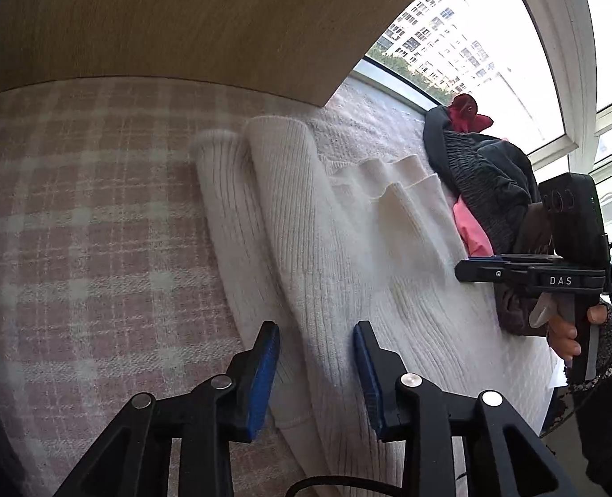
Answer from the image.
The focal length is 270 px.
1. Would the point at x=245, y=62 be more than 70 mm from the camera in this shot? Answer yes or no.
yes
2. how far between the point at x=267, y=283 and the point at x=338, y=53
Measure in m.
0.198 m
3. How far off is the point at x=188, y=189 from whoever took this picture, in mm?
132 mm
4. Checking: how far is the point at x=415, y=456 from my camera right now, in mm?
47 mm
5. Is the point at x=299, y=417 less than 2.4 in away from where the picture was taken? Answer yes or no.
no
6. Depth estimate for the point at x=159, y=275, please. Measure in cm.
10.9 cm
